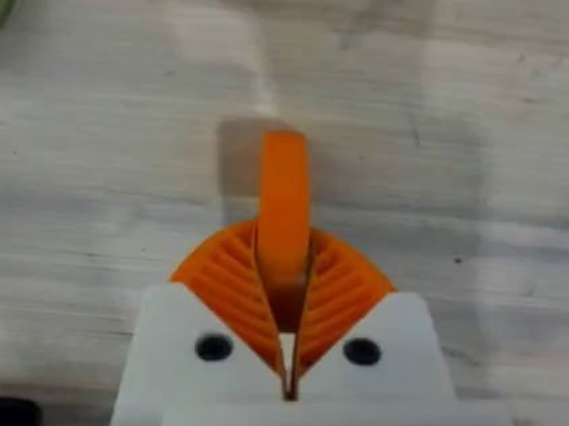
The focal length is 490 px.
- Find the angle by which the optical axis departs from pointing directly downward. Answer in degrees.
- 33 degrees.
